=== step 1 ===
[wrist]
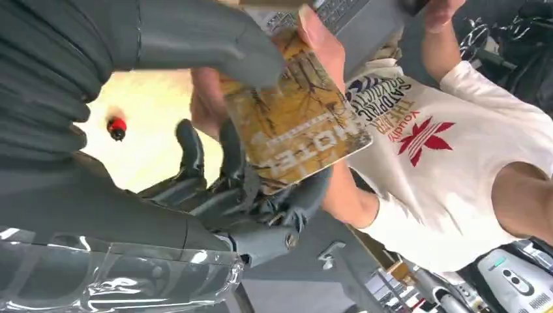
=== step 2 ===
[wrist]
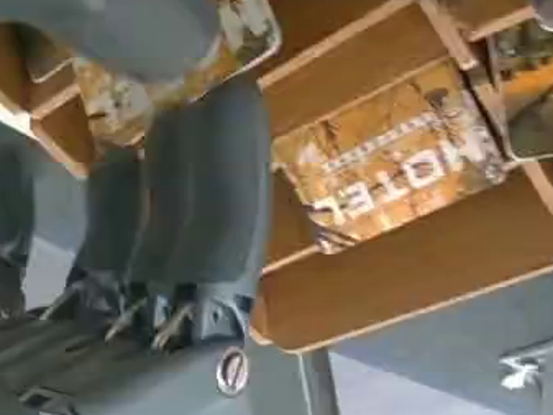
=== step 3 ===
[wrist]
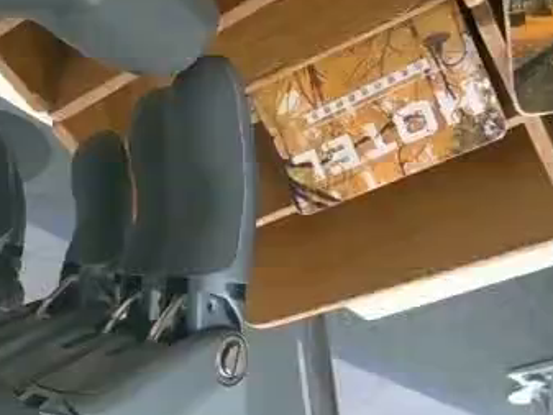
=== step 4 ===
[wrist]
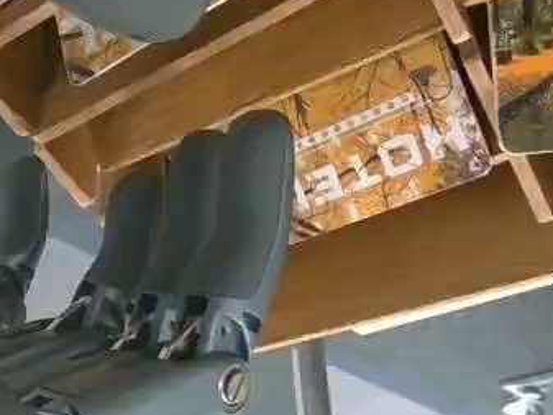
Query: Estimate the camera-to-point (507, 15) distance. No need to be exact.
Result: 16 centimeters
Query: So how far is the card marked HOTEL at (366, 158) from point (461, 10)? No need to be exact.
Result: 4 centimeters
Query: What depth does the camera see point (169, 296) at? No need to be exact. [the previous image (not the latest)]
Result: 13 centimeters
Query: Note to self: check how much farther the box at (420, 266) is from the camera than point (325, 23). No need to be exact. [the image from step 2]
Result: 5 centimeters
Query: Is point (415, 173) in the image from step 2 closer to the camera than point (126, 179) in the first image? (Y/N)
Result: Y
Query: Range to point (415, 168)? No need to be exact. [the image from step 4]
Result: 17 centimeters
